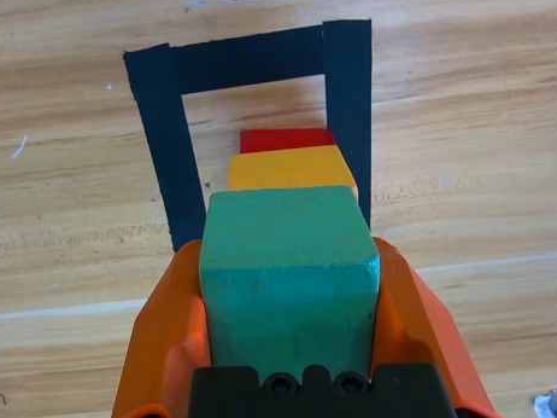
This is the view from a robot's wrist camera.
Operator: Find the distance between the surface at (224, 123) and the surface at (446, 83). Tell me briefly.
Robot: Close to 0.098 metres.
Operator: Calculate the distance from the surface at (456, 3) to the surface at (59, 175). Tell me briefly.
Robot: Looks like 0.189 metres.
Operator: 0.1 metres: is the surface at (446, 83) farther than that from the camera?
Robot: yes
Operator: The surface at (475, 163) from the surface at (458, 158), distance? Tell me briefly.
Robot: Around 0.009 metres, point to point.
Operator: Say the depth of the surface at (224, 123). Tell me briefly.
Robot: 0.214 metres from the camera.
